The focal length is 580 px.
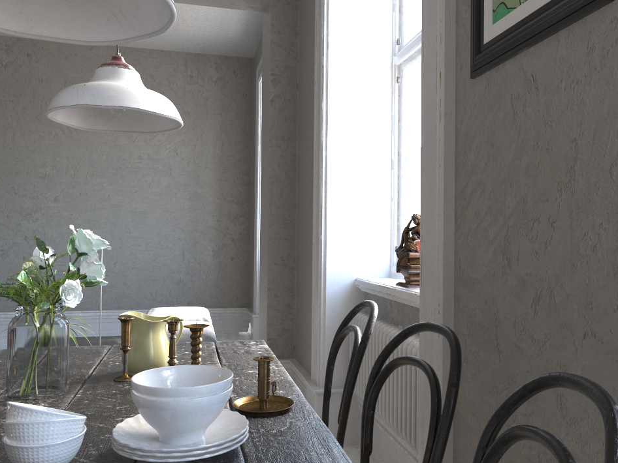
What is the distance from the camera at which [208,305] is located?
22.6 feet

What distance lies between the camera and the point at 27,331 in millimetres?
1370

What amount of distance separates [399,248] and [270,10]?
221 cm

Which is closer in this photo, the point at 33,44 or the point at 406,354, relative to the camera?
the point at 406,354

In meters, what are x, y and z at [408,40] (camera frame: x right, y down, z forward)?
(0.55, -1.05, 3.15)

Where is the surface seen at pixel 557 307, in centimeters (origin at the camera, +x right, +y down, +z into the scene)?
(50, 15, 114)

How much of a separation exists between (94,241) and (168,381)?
0.50 metres

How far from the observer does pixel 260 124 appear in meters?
6.18

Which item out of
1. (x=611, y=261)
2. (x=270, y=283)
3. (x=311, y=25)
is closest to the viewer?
(x=611, y=261)

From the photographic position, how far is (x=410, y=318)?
8.18 ft

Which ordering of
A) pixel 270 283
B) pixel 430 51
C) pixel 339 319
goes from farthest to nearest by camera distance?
pixel 270 283
pixel 339 319
pixel 430 51

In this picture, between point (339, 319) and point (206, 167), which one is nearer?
point (339, 319)

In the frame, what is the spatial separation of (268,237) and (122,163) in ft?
11.2

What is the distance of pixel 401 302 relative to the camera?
254cm

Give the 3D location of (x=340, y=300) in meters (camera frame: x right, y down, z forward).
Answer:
(0.17, 0.38, 3.13)

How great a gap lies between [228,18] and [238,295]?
10.2ft

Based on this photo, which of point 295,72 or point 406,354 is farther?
point 295,72

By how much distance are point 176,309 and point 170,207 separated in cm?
191

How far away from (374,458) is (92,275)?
1933mm

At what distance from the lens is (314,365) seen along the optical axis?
325 cm

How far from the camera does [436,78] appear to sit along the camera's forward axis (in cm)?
166

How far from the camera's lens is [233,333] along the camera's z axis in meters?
6.83

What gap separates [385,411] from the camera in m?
2.50
